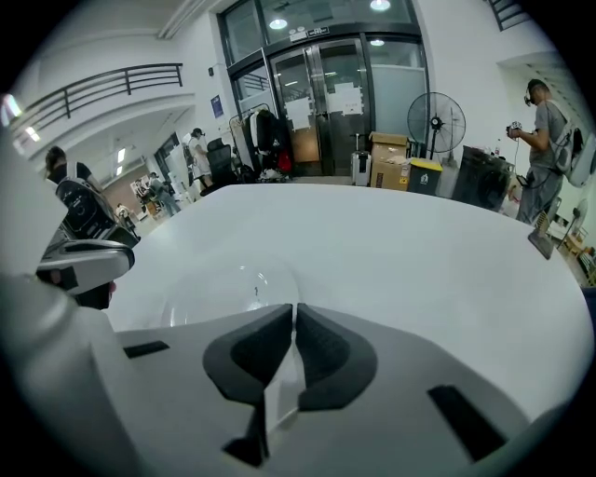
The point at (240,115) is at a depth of 91.4 inches.
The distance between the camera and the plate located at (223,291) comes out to 5.8 inches.
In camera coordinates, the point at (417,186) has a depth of 54.1 inches.
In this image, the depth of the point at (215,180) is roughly 83.8 inches.
